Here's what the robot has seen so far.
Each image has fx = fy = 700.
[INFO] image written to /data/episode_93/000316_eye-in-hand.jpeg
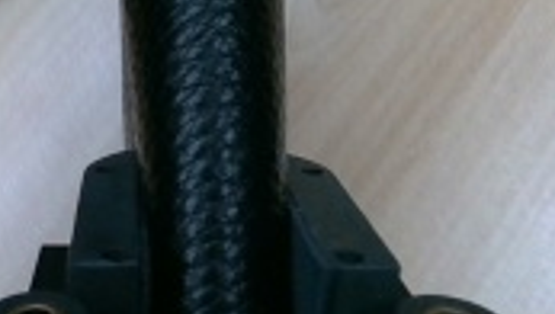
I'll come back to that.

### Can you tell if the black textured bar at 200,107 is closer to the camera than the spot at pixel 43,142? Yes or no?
Yes

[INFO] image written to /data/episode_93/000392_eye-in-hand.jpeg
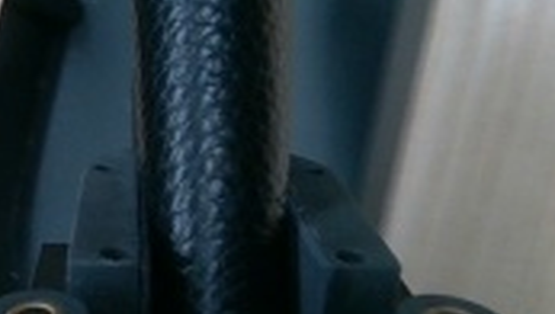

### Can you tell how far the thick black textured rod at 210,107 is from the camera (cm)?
9.0

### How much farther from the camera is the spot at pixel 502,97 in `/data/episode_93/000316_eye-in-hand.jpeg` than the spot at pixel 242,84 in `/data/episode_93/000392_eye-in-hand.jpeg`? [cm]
11.4

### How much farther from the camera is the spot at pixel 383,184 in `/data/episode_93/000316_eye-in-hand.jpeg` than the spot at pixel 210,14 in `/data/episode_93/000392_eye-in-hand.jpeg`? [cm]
10.7

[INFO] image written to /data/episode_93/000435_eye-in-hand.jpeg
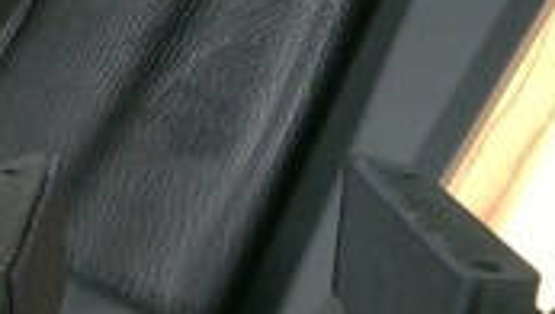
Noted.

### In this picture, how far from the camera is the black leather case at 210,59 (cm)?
17.9

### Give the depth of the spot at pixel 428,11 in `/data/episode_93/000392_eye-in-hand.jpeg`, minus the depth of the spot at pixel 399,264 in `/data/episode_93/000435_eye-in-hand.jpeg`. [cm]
12.3

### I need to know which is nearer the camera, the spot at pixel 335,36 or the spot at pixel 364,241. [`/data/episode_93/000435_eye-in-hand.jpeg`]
spot at pixel 364,241

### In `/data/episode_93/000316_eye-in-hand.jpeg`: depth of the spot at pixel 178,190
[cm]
8.9

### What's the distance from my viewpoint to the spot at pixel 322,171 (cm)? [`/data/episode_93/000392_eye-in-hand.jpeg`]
11.1

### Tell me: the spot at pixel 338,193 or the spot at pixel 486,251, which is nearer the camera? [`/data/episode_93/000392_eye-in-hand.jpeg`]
spot at pixel 338,193

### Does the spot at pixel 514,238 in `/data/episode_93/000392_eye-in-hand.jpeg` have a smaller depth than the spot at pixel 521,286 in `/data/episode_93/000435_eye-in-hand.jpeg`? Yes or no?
No

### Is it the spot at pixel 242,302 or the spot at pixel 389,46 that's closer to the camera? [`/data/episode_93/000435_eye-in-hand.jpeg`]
spot at pixel 242,302

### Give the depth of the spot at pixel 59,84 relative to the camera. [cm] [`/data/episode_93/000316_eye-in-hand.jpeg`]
20.2

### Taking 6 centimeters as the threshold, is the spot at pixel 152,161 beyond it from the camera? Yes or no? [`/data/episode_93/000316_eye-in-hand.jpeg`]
Yes

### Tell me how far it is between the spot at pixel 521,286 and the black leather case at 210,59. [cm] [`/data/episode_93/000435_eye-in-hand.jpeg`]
11.7

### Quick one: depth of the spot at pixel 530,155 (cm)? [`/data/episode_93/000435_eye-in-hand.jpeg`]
17.8

